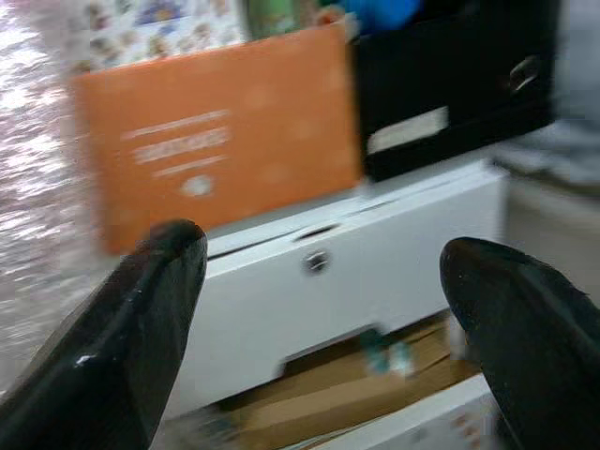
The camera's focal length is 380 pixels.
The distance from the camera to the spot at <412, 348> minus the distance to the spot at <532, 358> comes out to 47.2 cm.
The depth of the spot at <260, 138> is 30.8 cm.
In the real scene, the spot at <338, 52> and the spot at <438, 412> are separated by 45.2 cm, point to point.
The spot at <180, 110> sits 28.2 cm from the camera.
